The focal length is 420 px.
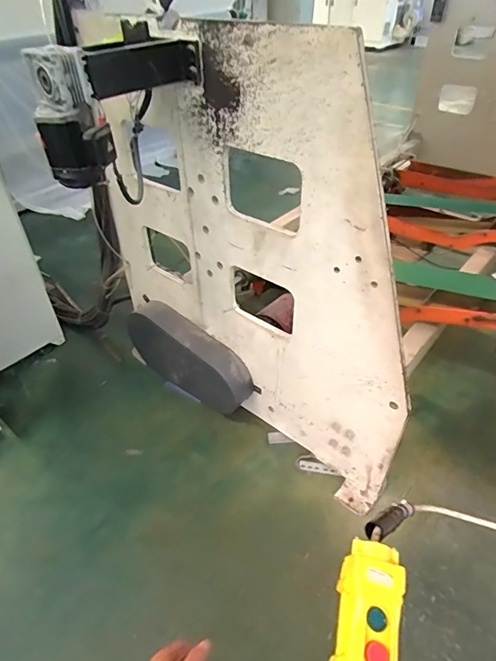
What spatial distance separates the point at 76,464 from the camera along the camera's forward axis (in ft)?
6.60

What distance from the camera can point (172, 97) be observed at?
137.7cm

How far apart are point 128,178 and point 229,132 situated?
632 millimetres

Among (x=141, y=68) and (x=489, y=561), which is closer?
(x=141, y=68)

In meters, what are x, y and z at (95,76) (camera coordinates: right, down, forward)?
(-0.396, -0.661, 1.098)

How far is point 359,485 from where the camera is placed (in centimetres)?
181.9

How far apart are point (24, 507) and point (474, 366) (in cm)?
231.8

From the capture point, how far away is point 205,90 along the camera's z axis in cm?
129.1

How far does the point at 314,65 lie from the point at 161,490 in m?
1.73

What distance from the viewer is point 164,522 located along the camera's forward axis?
1.85 metres

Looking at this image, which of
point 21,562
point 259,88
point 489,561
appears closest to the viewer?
point 259,88

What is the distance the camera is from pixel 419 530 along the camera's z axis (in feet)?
5.50

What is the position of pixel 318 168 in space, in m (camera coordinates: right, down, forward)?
(0.192, -0.442, 1.155)

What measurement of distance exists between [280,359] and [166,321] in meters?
0.75

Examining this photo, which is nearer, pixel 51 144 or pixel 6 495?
pixel 51 144

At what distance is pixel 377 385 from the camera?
1416 mm

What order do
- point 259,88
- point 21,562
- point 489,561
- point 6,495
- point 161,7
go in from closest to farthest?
point 259,88
point 161,7
point 489,561
point 21,562
point 6,495

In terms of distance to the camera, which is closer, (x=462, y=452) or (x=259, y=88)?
(x=259, y=88)

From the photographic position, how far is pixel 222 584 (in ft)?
5.71

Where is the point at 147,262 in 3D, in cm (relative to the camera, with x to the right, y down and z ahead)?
(-49.4, -33.6, 208.3)

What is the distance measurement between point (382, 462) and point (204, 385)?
0.89 metres

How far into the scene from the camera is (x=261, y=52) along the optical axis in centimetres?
110.5

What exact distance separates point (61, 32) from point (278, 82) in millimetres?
1024
